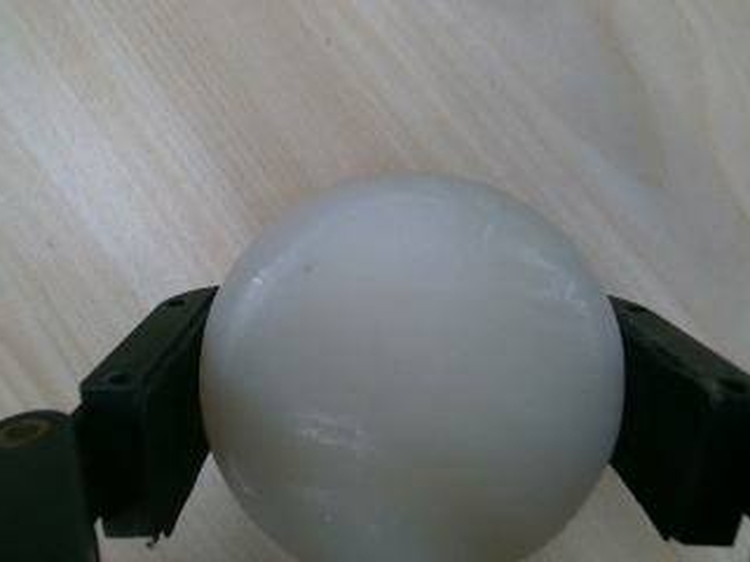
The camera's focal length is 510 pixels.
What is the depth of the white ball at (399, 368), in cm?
7.5
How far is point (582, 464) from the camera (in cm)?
7.4
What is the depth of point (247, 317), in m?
0.073
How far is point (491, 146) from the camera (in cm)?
13.4
